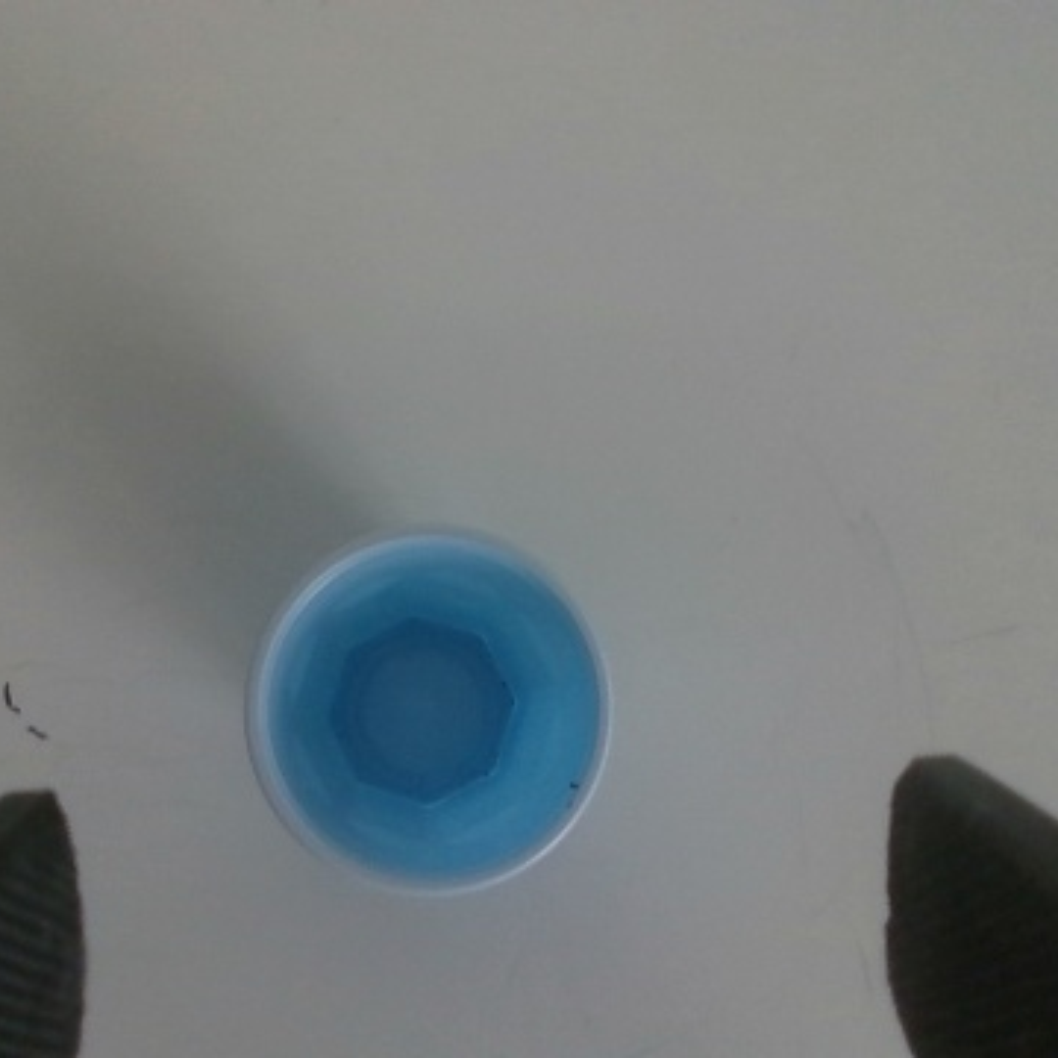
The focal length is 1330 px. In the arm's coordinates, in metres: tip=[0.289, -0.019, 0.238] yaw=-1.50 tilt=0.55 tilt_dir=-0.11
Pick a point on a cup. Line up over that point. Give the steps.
Cup: pixel (427, 709)
Where the gripper would land: (390, 810)
Error right in the image: about 0.011 m
Error up in the image: about 0.024 m
Image right, in the arm's axes = (cos(yaw), sin(yaw)) = (cos(-1.50), sin(-1.50)) = (0.071, -0.997)
Image up, in the arm's axes = (-sin(yaw), cos(yaw)) = (0.997, 0.071)
Move = error right * image right + error up * image up = 0.011 * (0.071, -0.997) + 0.024 * (0.997, 0.071) = (0.025, -0.009) m
Goal = tip + move = (0.289, -0.019) + (0.025, -0.009) = (0.314, -0.028) m
Distance to move = sqrt(0.025^2 + (-0.009)^2) = 0.027 m
Lined up to begin with (within 0.02 m)? 0.027 >= 0.02, so no
